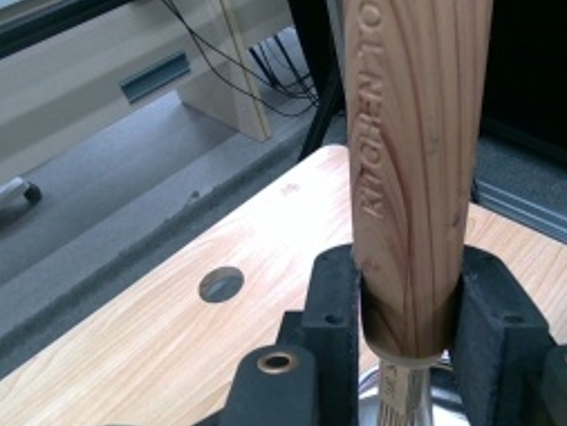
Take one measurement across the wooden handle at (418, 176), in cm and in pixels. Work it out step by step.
Actual span ≈ 2.0 cm
Edge pixels: (352, 176), (471, 176)
Span in pixels = 471 − 352 = 119 px
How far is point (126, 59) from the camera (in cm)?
127.8
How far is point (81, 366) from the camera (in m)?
0.468
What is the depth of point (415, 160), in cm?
7.8
